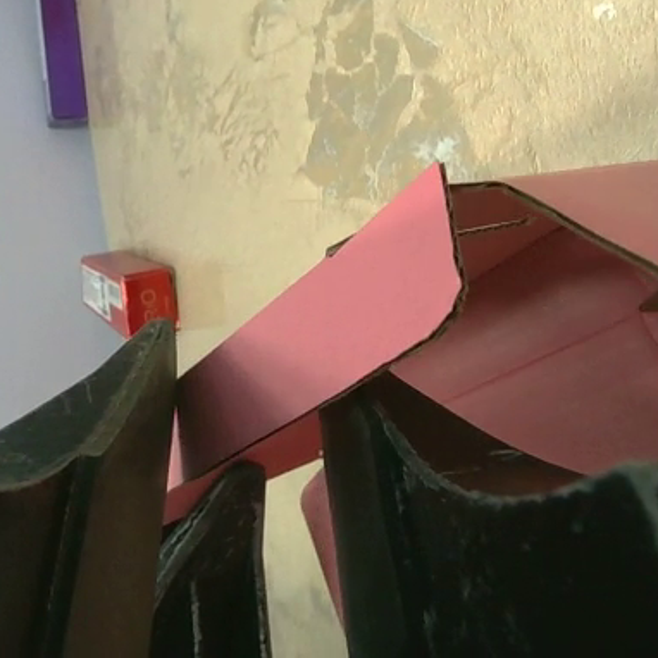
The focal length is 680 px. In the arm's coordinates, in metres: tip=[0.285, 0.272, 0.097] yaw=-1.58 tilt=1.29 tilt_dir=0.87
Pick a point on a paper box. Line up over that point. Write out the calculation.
Paper box: pixel (593, 314)
Spot straight below the gripper: (504, 304)
Error right in the picture ≈ 0.020 m
Error up in the picture ≈ 0.002 m
Picture right, in the arm's axes = (cos(yaw), sin(yaw)) = (cos(-1.58), sin(-1.58)) = (-0.009, -1.000)
Picture up, in the arm's axes = (-sin(yaw), cos(yaw)) = (1.000, -0.009)
Move = error right × picture right + error up × picture up = 0.020 × (-0.009, -1.000) + 0.002 × (1.000, -0.009) = (0.002, -0.020) m
New position = tip + move = (0.285, 0.272) + (0.002, -0.020) = (0.287, 0.252) m
Length of the move = √(0.002² + (-0.020)²) = 0.02010 m
Lined up before the move (within 0.02 m)? 0.02010 ≥ 0.02, so no
